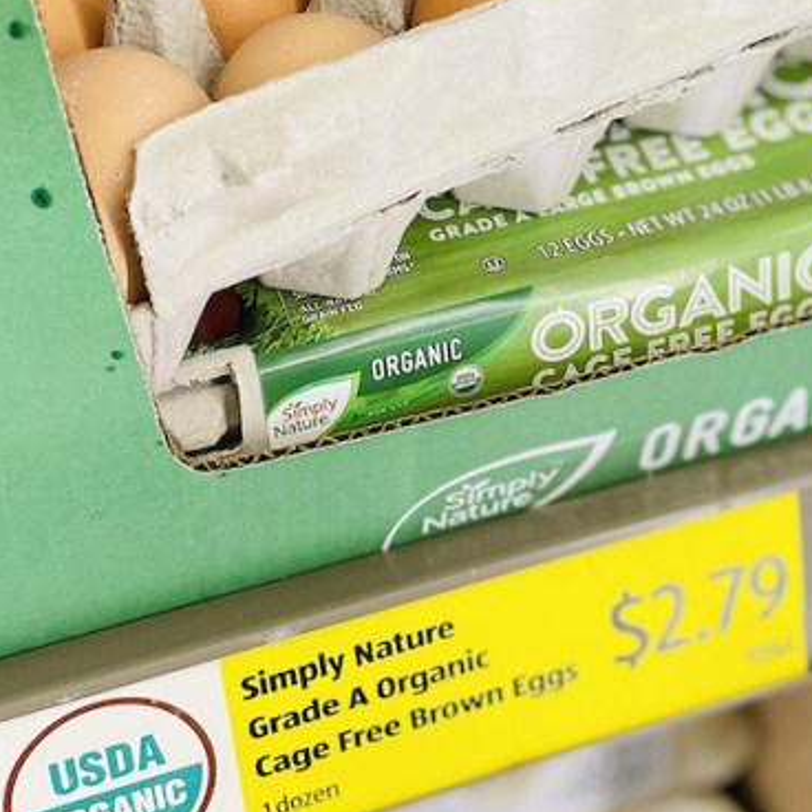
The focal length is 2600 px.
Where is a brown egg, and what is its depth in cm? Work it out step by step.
Position in the image: (115, 131)
Edges: (124, 49), (126, 296)
Span in pixels = √((126 - 124)² + (296 - 49)²) = 247 px
True span ≈ 5.0 cm
Distance = focal length · true span / span in pixels = 2600 · 5.0 / 247 = 52.6 cm
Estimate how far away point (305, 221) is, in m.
0.530
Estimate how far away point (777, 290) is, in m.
0.590
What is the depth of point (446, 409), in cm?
56.4
